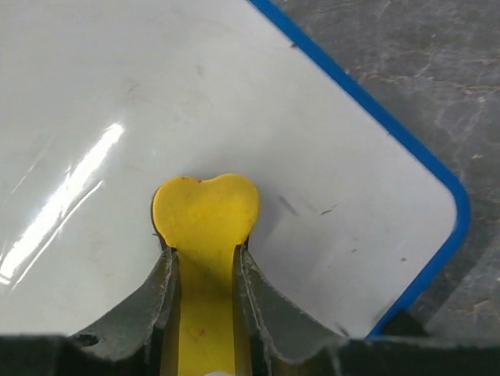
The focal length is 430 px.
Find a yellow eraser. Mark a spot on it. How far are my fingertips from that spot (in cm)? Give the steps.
Where the fingertips would meet: at (208, 259), depth ~ 15.0 cm
Yellow eraser: at (205, 210), depth ~ 14.4 cm
Forward = object depth - fingertip depth = 14.4 - 15.0 = -0.6 cm
Right of the fingertips ~ -0.1 cm
Down from the fingertips ~ -1.7 cm
Total distance = sqrt(forward**2 + right**2 + down**2) = sqrt((-0.6)**2 + (-0.1)**2 + (-1.7)**2) = 1.8 cm
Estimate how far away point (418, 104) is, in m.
0.233
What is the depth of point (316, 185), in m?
0.163
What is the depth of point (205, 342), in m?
0.147
